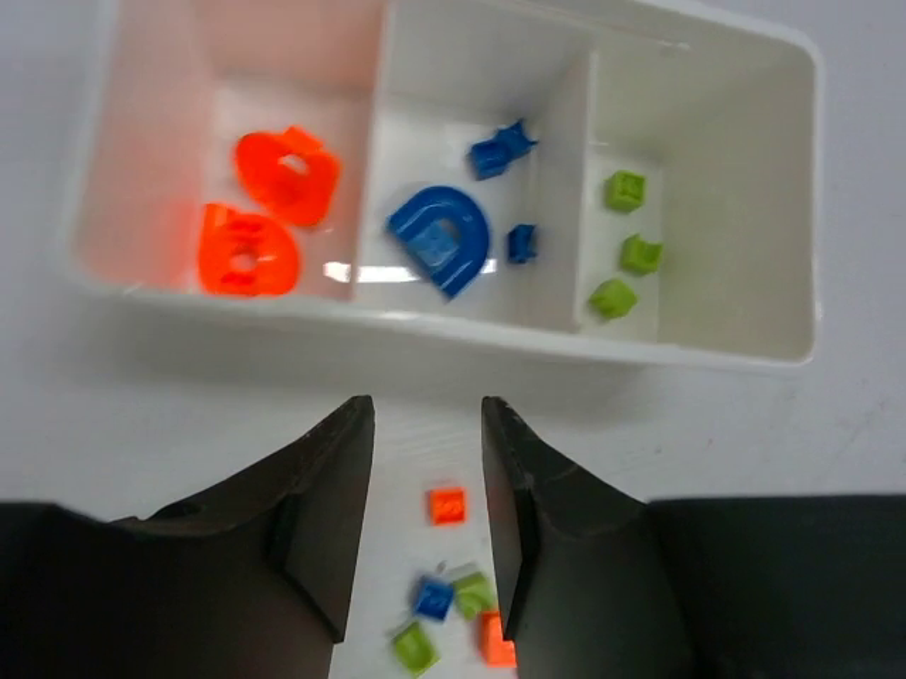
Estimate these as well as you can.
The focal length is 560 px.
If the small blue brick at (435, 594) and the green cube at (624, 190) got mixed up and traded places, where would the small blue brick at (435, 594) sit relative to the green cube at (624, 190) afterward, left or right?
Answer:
right
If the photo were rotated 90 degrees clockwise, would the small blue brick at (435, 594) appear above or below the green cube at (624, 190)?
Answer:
above
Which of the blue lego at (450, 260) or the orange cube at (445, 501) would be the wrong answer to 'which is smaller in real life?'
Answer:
the blue lego
